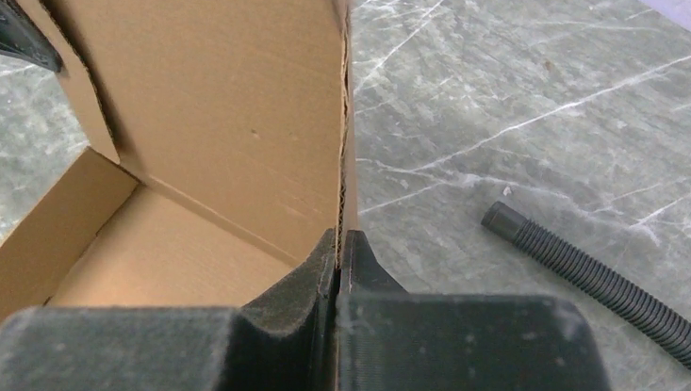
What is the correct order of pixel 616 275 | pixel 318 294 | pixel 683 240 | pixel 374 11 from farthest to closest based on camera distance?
pixel 374 11, pixel 683 240, pixel 616 275, pixel 318 294

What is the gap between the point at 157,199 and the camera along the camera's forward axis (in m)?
0.373

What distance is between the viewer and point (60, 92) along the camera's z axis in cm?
45.1

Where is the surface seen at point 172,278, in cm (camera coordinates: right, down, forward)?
(-14.2, 6.8, 34.2)

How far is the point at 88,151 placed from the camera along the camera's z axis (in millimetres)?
334

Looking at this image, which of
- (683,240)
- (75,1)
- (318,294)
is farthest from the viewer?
(683,240)

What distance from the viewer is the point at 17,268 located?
12.76 inches

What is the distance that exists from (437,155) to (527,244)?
0.107m

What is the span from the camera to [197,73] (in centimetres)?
20.0

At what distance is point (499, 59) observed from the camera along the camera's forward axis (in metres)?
0.392

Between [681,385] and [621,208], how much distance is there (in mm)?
129

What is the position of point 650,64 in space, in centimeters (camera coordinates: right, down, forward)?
(28.7, -12.3, 36.7)

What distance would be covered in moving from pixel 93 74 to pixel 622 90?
425mm

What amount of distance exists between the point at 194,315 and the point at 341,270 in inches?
2.75

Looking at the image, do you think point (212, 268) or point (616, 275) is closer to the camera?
point (616, 275)

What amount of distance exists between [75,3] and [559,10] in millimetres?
419

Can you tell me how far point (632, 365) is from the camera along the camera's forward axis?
0.274 metres

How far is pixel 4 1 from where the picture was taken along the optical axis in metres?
0.245

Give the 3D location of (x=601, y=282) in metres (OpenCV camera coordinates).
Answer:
(0.181, 0.061, 0.280)

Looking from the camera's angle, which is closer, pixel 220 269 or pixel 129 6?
pixel 129 6

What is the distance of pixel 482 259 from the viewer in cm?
31.7

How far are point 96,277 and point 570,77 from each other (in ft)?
1.509

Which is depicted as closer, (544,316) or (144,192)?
(544,316)
